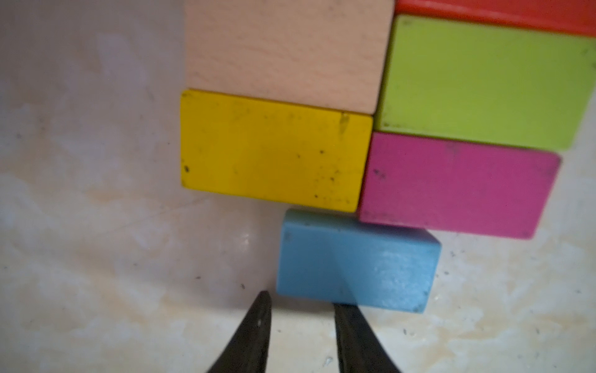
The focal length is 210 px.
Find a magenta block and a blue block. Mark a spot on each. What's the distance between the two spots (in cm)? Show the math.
Magenta block: at (437, 184), depth ≈ 6.9 cm
Blue block: at (348, 262), depth ≈ 7.8 cm
Difference in the image plane ≈ 3.8 cm
Depth difference = 7.8 - 6.9 = 0.9 cm
Distance = √(difference in the image plane² + depth difference²) = √(3.8² + 0.9²) = 3.9 cm
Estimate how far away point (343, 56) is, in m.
0.06
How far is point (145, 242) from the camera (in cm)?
9.3
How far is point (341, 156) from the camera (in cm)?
6.8
